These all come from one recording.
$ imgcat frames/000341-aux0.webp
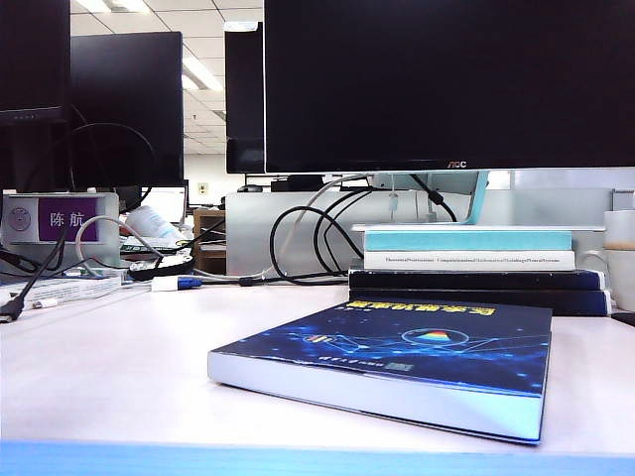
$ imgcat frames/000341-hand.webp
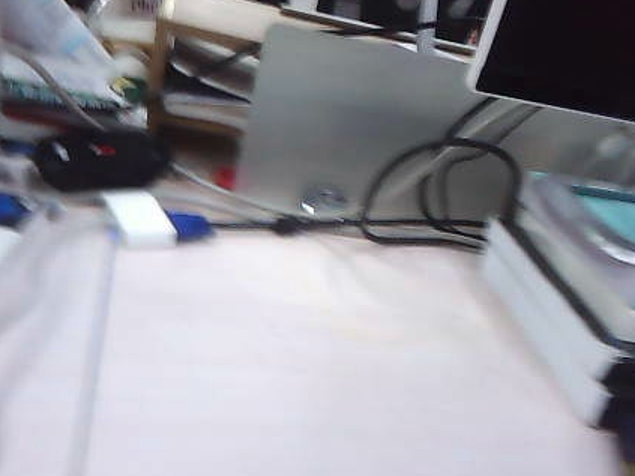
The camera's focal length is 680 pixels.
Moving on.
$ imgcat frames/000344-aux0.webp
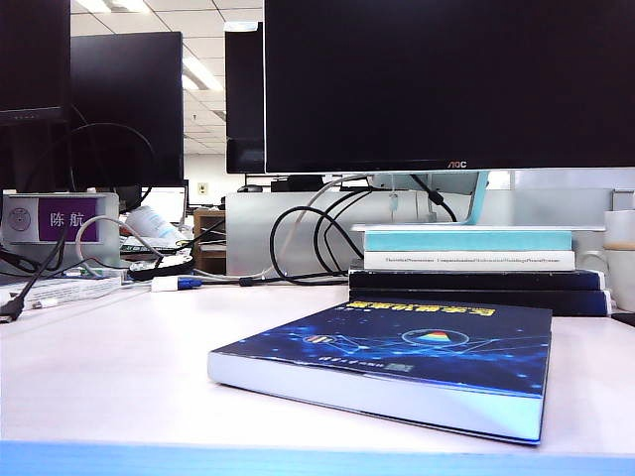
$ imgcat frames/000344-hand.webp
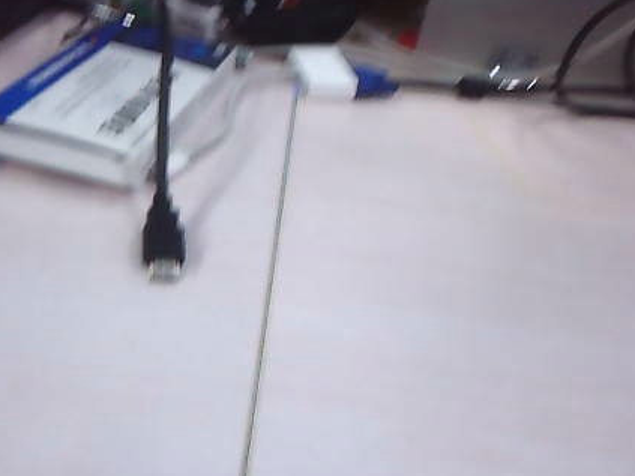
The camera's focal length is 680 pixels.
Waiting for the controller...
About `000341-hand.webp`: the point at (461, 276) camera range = 599 millimetres
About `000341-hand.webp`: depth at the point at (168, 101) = 619 millimetres
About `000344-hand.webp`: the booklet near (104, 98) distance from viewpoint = 407 millimetres
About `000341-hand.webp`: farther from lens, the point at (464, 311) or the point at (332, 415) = the point at (464, 311)
